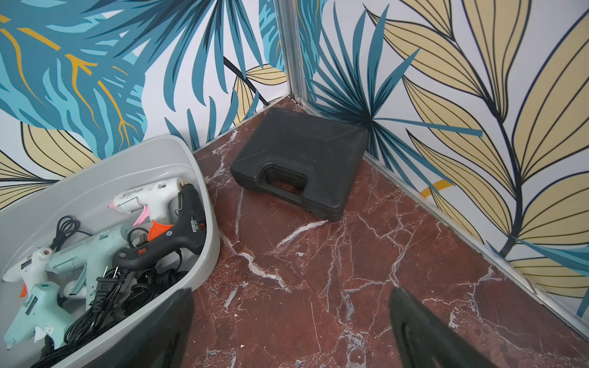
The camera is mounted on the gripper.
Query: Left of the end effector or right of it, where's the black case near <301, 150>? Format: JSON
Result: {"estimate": "right"}
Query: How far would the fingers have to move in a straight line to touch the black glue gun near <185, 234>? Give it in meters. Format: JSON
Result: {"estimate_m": 0.34}
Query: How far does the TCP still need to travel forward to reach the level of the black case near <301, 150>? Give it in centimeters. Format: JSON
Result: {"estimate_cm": 33}
